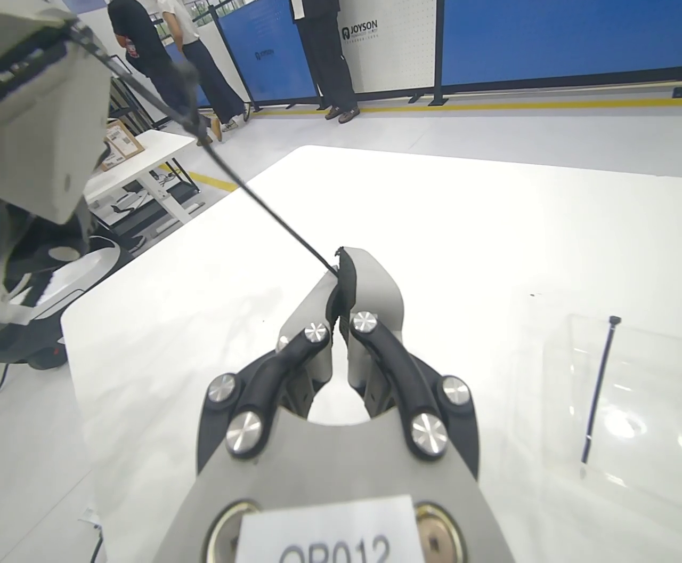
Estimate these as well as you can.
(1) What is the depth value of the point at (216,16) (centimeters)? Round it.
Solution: 275 cm or so.
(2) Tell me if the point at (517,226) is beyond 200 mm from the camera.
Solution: Yes.
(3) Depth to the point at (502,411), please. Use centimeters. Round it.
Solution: Roughly 18 cm.
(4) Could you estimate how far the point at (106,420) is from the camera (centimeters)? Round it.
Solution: 24 cm or so.
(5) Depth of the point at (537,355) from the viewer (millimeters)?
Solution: Depth: 195 mm.
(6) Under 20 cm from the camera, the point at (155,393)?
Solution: No.
